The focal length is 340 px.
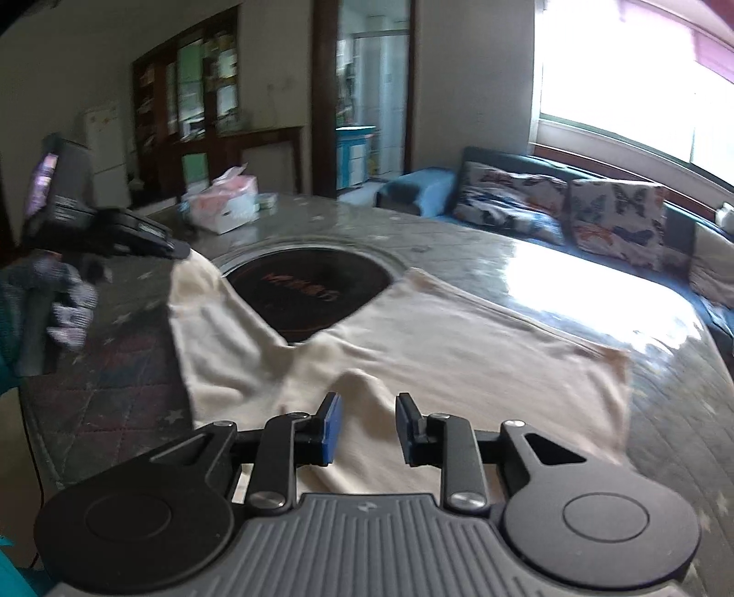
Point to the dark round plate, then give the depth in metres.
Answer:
[308, 292], 0.397 metres

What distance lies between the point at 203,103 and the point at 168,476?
3.765 meters

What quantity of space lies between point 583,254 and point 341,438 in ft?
5.491

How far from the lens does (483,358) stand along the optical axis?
29.2 centimetres

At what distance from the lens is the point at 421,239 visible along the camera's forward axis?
1.774 feet

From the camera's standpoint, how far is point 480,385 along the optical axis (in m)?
0.262

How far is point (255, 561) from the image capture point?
40 millimetres

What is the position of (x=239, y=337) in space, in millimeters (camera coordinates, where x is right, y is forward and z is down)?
(-123, 312, 17)

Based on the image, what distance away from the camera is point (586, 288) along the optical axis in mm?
426

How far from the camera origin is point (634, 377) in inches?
10.66

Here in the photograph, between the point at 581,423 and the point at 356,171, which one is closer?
the point at 581,423

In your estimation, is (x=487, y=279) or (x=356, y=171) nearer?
(x=487, y=279)

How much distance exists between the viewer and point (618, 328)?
343 millimetres

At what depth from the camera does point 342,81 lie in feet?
10.192

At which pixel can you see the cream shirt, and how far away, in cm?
(459, 354), 29.6 cm

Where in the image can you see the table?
(528, 271)

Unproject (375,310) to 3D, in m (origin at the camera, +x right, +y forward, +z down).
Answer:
(0.008, 0.352, -0.010)

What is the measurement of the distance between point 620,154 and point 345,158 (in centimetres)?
251.2

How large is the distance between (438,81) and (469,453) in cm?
227.4

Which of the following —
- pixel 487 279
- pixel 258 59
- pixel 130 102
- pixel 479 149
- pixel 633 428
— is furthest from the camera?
pixel 130 102
